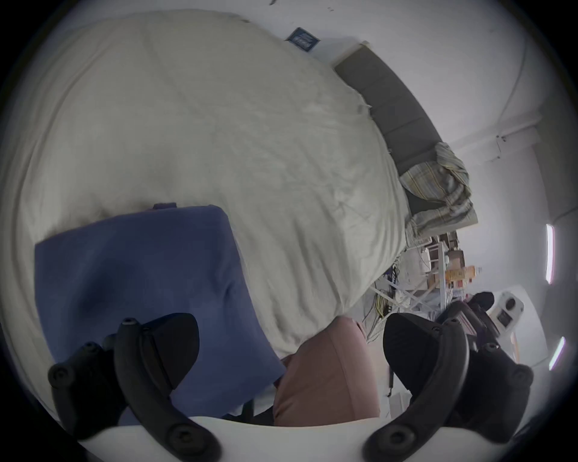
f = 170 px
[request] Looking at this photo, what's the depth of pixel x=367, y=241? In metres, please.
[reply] Relative to the camera, pixel x=367, y=241 sits at a depth of 0.377 m.
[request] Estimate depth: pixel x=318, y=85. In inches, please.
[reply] In camera coordinates, pixel x=318, y=85 has a depth of 17.6 in.
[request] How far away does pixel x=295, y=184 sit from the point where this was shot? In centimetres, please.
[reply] From the viewpoint of this photo, pixel x=295, y=184 is 26.4 cm away.
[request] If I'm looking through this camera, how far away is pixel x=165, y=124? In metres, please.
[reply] The range from the camera to pixel x=165, y=124 is 0.145 m.
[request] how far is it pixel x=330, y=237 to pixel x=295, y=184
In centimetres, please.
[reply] Pixel x=330, y=237 and pixel x=295, y=184 sit about 10.6 cm from each other.
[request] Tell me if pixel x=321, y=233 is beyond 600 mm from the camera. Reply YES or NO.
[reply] NO.
